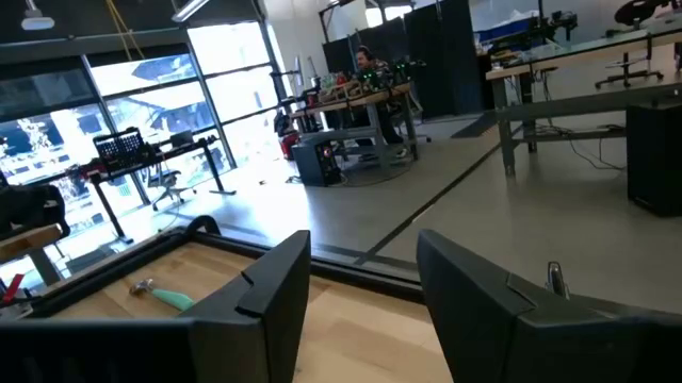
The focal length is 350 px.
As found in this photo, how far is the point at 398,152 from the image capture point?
392.8 cm

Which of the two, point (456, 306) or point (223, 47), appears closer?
point (456, 306)

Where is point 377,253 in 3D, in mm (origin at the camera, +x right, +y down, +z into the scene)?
(237, 403, 2180)

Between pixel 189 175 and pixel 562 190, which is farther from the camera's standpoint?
pixel 189 175

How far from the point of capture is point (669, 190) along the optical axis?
71.35 inches

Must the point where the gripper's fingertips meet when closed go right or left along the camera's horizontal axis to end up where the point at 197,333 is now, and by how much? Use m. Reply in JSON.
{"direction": "left", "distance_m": 0.025}

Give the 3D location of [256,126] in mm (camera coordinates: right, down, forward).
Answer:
(-1227, -932, 5085)

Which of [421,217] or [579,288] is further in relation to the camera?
[421,217]

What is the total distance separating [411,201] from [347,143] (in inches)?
71.74

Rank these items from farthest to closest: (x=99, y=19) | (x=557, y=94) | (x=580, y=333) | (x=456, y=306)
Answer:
1. (x=99, y=19)
2. (x=557, y=94)
3. (x=456, y=306)
4. (x=580, y=333)

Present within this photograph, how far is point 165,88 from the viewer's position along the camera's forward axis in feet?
14.44

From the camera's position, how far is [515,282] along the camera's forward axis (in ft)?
0.24

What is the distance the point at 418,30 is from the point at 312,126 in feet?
6.12

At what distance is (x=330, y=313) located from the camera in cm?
38.3

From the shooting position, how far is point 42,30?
12.091 ft

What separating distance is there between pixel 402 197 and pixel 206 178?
9.416 feet

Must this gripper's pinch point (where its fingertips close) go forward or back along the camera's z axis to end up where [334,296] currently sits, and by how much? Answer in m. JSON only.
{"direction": "forward", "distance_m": 0.302}

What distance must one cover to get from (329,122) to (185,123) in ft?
6.49

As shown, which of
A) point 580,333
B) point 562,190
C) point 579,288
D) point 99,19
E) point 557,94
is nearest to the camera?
point 580,333

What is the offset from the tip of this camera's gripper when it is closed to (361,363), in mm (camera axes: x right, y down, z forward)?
(9, 137, 200)

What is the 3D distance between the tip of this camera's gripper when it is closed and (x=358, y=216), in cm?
265.0

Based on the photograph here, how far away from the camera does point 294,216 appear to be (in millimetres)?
3042

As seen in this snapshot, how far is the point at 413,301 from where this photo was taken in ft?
1.21

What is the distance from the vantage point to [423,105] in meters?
4.72

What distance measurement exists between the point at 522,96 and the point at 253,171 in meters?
3.38

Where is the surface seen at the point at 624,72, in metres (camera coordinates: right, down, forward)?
(2.090, -0.856, 2.511)

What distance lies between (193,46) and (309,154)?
7.635 ft
